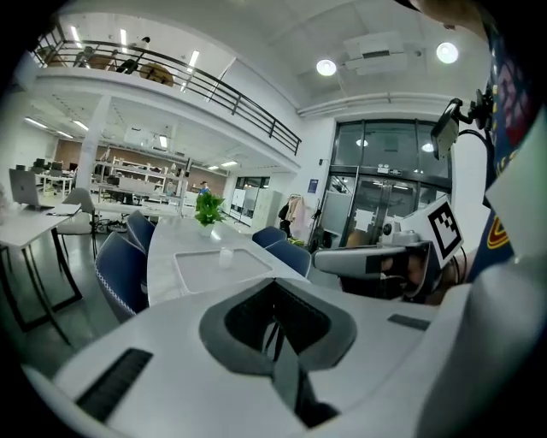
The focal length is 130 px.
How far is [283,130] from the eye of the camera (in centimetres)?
390.8

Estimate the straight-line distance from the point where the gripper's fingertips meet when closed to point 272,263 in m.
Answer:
0.650

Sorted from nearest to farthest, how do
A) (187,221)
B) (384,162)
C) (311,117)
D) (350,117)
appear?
(187,221)
(384,162)
(350,117)
(311,117)

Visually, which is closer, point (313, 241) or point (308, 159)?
point (313, 241)

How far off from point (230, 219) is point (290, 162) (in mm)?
4231

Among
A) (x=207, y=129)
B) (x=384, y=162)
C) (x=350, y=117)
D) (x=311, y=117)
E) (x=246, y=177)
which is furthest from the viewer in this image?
(x=246, y=177)

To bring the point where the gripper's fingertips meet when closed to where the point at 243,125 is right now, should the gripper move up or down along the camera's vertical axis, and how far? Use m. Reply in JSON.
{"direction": "up", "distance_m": 2.241}

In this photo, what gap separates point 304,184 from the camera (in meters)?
4.353

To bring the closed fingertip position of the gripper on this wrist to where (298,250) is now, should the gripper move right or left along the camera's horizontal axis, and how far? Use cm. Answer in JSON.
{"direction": "right", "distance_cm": 16.2}

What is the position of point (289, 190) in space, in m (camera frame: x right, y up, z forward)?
(0.594, 0.971, 4.786)

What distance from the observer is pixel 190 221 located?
109.7cm

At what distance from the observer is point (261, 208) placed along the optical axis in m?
4.998

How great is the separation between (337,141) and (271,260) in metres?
4.857

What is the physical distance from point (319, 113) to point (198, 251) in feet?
18.096

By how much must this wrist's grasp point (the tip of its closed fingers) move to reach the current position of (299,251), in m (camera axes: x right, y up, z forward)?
(0.167, -0.183, 0.732)

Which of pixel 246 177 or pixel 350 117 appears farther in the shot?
pixel 246 177

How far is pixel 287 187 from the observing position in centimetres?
485.6

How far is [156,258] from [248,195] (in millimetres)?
6320

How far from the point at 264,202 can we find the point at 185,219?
3.894 meters

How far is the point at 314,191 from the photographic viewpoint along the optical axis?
407.8 cm

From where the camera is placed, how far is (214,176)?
7.071 m

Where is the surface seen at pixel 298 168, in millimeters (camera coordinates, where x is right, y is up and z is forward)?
(932, 1747, 4577)

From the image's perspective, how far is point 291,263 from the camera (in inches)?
31.50

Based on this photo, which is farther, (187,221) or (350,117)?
(350,117)

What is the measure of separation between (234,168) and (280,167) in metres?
3.150

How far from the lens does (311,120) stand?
4.339 metres

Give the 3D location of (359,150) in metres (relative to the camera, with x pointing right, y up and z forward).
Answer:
(2.728, 2.098, 3.402)
